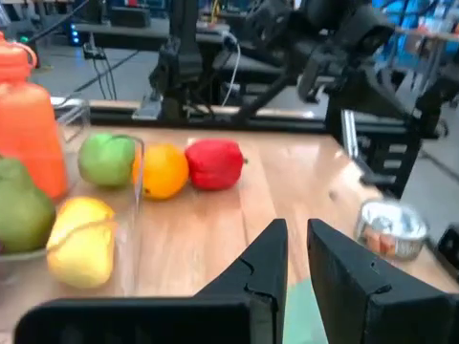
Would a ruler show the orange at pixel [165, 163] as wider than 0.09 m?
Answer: no
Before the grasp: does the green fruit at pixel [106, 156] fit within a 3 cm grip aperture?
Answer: no
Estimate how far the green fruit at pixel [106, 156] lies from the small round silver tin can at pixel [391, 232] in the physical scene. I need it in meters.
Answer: about 0.368 m
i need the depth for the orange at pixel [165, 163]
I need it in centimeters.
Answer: about 40.6 cm
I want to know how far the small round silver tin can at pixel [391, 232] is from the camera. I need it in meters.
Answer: about 0.367 m
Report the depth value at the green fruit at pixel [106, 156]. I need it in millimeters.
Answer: about 397 mm
